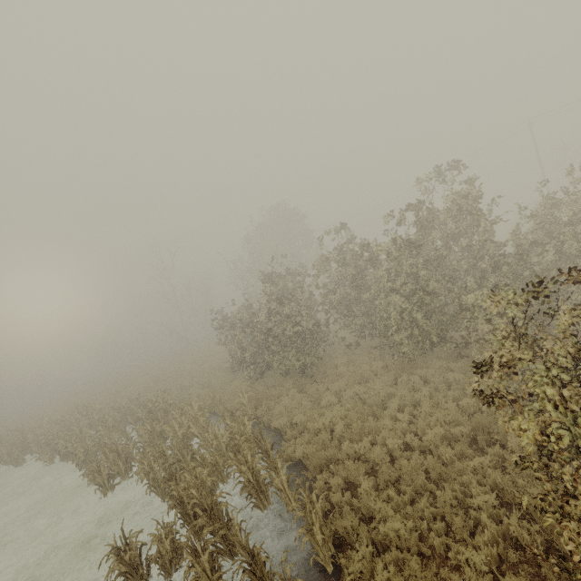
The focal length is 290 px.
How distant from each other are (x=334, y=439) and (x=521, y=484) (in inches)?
193

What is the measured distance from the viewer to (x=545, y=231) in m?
11.0

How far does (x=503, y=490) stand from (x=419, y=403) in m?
4.18

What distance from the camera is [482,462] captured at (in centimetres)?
649

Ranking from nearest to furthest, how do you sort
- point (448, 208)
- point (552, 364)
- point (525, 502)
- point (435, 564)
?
point (552, 364), point (525, 502), point (435, 564), point (448, 208)

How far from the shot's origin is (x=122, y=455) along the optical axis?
1280 cm

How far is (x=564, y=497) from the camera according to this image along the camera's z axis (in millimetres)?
3670

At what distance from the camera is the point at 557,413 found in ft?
11.0

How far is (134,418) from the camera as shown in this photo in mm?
16250

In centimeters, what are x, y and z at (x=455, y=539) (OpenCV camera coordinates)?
(316, 478, 557)

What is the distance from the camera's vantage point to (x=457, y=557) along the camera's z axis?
16.2 feet

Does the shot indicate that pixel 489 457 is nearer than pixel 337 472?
Yes

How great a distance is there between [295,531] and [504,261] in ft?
34.2

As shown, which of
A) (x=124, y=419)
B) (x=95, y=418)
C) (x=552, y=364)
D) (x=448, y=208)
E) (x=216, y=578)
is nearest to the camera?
(x=552, y=364)

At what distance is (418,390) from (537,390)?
7.92m

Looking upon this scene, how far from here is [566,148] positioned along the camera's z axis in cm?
3119

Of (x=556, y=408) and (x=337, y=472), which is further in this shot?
(x=337, y=472)

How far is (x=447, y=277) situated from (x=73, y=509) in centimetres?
1843

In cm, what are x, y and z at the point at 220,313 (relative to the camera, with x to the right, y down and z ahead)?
(-537, 177, 2217)

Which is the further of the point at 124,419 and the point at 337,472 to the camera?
the point at 124,419

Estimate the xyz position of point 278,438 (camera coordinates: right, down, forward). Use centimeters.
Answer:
(-47, 573, 1122)

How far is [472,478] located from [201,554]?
5.96 m

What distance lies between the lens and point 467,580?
187 inches
